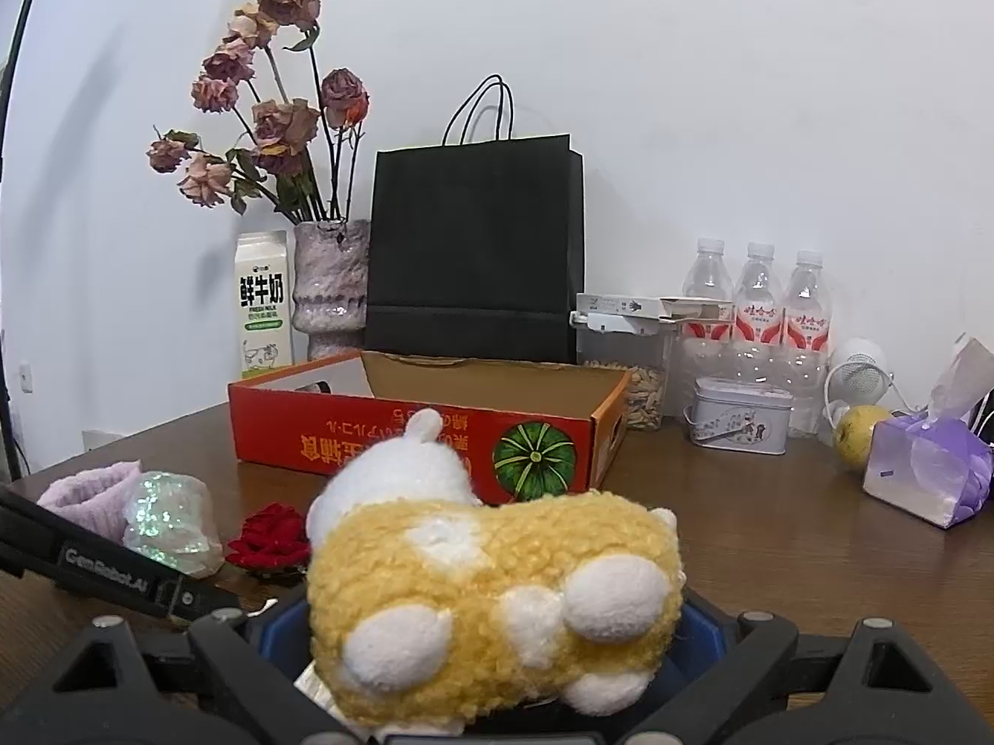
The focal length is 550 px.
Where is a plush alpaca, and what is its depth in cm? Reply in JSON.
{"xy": [492, 610], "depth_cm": 11.0}
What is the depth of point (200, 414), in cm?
63.5
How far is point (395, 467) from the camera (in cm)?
16.2
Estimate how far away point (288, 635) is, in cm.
10.3
